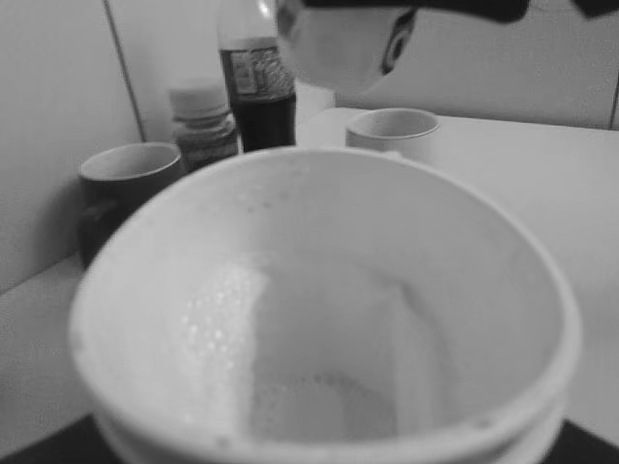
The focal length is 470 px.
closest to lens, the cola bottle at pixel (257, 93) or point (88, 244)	Point (88, 244)
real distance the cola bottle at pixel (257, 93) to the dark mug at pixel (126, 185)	13.5 cm
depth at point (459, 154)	57.2 cm
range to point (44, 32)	36.8 cm
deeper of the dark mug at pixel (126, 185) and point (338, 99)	Point (338, 99)
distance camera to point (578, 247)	37.5 cm
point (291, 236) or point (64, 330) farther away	Point (64, 330)
